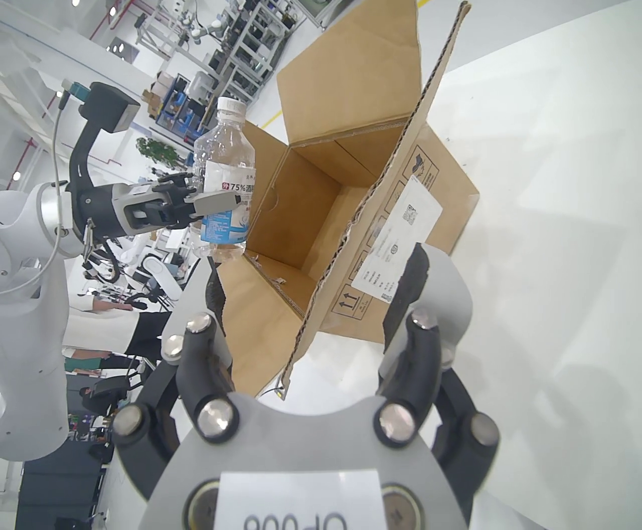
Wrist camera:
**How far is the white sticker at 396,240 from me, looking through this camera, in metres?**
~0.235 m

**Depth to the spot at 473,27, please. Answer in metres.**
~1.190 m

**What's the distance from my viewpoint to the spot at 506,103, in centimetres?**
~31.3 cm

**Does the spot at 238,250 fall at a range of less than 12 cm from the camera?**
No

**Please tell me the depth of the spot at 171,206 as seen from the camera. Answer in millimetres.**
~233 mm

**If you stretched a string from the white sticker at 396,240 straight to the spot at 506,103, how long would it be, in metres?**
~0.289 m

